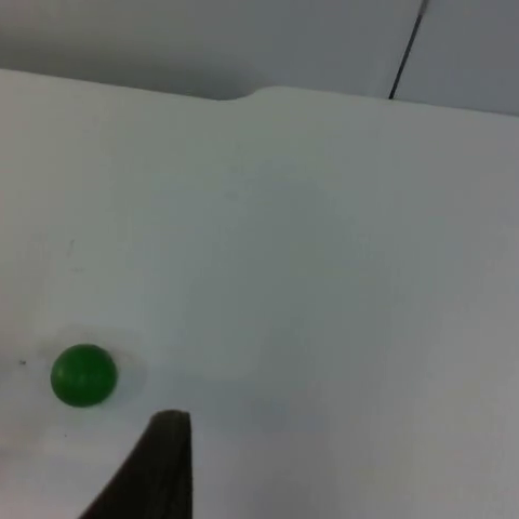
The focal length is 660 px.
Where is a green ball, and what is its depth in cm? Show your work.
Location: (84, 372)
Edge pixels: (51, 375), (117, 375)
Span in the image = 117 - 51 = 66 px
Actual span ~ 4.4 cm
Depth = focal length * actual span / span in the image = 660 * 4.4 / 66 = 44.0 cm
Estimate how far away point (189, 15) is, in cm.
57.0
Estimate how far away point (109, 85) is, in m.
0.62
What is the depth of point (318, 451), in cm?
45.9
